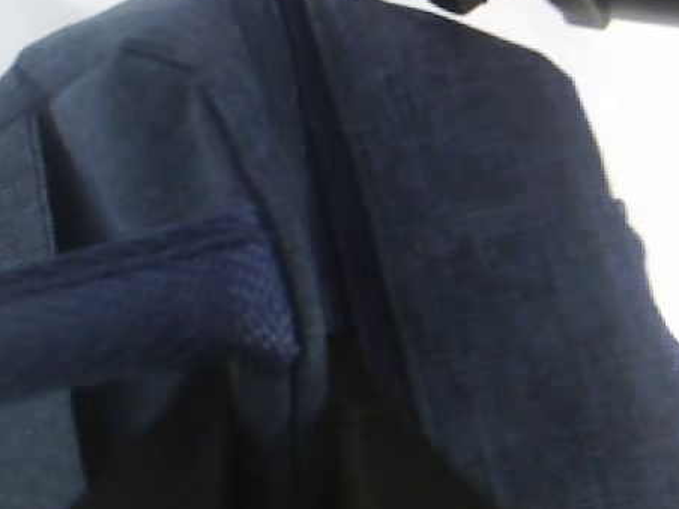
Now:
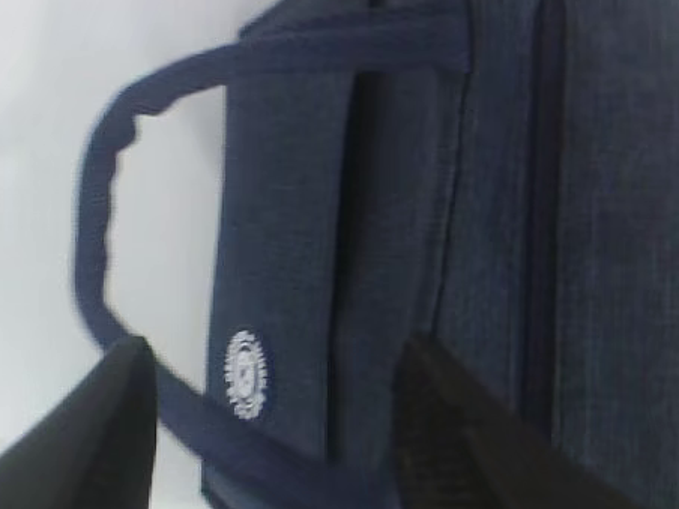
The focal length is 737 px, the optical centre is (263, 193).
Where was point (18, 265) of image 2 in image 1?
out of view
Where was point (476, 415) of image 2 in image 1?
on the gripper
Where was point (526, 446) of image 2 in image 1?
on the gripper
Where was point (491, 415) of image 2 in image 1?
on the gripper
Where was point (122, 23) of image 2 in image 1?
out of view
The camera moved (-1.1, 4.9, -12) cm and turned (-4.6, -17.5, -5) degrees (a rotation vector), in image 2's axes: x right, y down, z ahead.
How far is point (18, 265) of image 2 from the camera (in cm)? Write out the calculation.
Match in image 1: out of view, so can't triangulate
Depth by eye ≈ 34.5 cm
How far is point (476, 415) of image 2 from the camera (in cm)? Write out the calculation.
Match in image 1: it moves with the camera, so can't triangulate
Depth by eye ≈ 9.1 cm
